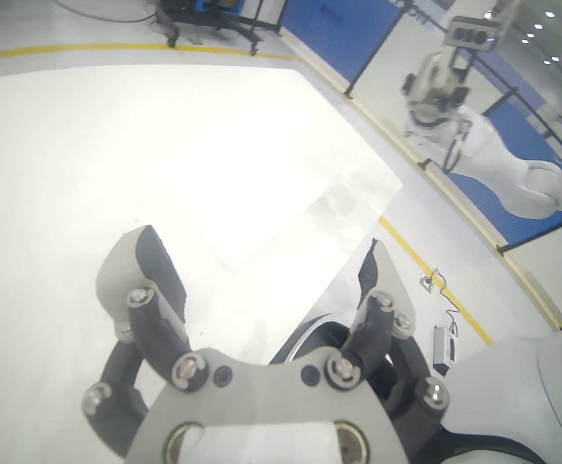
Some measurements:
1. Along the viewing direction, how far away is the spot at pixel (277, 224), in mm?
382 millimetres
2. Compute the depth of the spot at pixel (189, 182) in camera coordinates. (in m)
0.341 metres
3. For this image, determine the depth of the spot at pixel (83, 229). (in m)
0.242 metres
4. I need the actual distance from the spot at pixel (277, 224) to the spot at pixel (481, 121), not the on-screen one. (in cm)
43.8 centimetres
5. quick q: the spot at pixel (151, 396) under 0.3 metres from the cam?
yes
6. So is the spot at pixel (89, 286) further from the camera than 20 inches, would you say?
no
